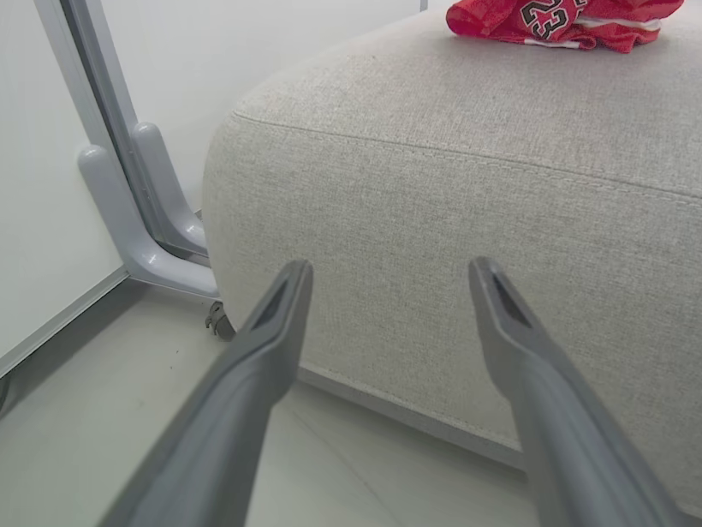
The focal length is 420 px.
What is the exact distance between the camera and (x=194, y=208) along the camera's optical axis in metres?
0.707

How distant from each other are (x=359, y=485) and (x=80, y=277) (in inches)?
16.52

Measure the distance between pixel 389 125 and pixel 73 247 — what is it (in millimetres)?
455

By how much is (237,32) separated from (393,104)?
0.520 metres

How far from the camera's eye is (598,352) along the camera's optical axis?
0.230 m

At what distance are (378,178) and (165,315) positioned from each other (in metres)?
0.486

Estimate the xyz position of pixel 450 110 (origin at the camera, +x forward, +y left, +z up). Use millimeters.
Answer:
(256, -64, 97)

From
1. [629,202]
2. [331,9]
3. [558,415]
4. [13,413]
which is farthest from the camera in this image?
[331,9]

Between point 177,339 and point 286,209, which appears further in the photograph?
point 177,339

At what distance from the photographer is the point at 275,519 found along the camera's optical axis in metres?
0.414

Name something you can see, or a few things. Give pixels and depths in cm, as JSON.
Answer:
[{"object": "grey frame leg", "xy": [137, 200], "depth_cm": 61.0}]

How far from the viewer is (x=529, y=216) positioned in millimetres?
221

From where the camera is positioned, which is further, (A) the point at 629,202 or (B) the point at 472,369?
(B) the point at 472,369

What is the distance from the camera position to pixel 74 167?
0.514 metres

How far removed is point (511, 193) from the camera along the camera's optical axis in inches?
8.85

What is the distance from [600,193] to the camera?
20.6 cm

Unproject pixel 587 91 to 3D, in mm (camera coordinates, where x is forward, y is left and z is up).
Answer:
(243, -150, 110)

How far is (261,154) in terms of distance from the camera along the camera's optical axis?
0.307 meters
